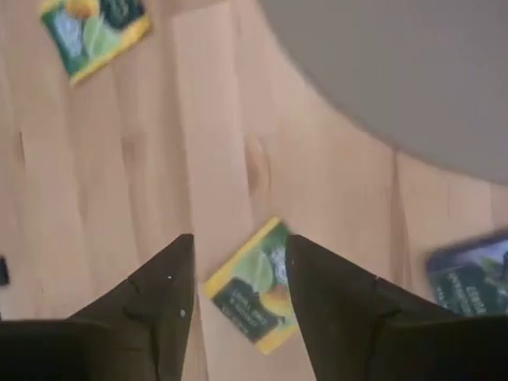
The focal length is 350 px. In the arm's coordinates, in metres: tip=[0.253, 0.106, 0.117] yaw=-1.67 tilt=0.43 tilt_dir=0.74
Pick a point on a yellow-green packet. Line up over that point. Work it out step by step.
Yellow-green packet: pixel (254, 287)
Where the gripper would land: (289, 204)
Gap right in the picture ≈ -0.022 m
Gap up in the picture ≈ -0.058 m
Picture right, in the arm's axes = (cos(yaw), sin(yaw)) = (cos(-1.67), sin(-1.67)) = (-0.099, -0.995)
Picture up, in the arm's axes = (-sin(yaw), cos(yaw)) = (0.995, -0.099)
Move = gap right × picture right + gap up × picture up = -0.022 × (-0.099, -0.995) + (-0.058) × (0.995, -0.099) = (-0.056, 0.028) m
New position = tip + move = (0.253, 0.106) + (-0.056, 0.028) = (0.197, 0.134) m
Distance to move = √((-0.056)² + 0.028²) = 0.063 m
Lined up before moving (within 0.02 m)? 0.063 ≥ 0.02, so no
